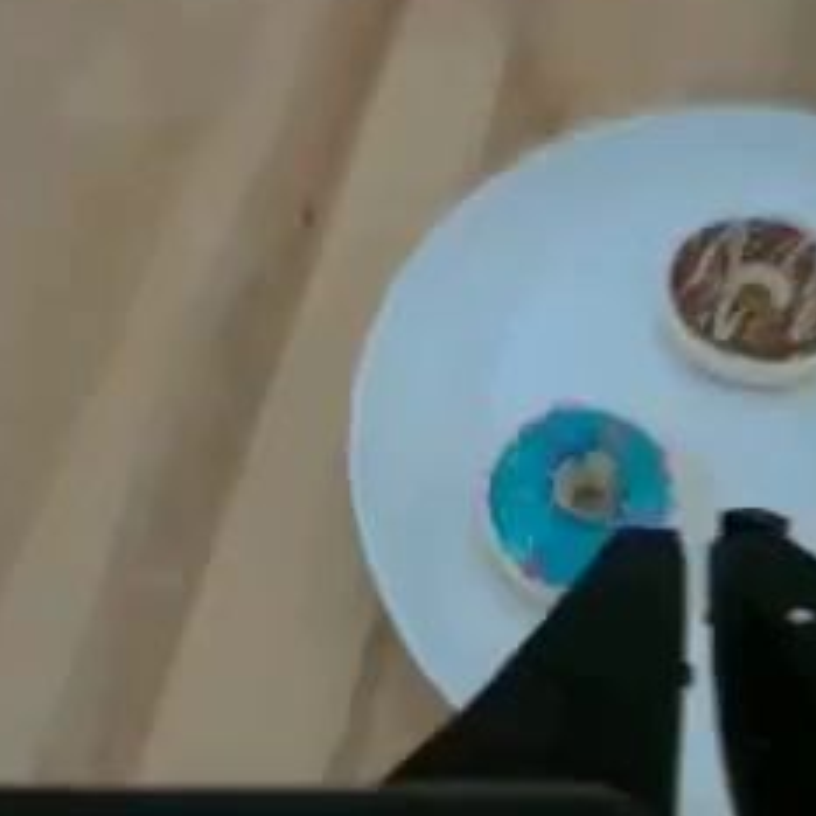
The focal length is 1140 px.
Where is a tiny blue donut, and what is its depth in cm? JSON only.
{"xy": [579, 478], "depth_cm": 25.0}
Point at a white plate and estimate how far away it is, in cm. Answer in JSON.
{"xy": [516, 330], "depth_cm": 27.1}
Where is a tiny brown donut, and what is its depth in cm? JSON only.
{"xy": [758, 271], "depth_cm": 27.6}
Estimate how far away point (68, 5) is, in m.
0.337
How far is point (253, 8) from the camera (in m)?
0.339
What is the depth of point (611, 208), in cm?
28.3
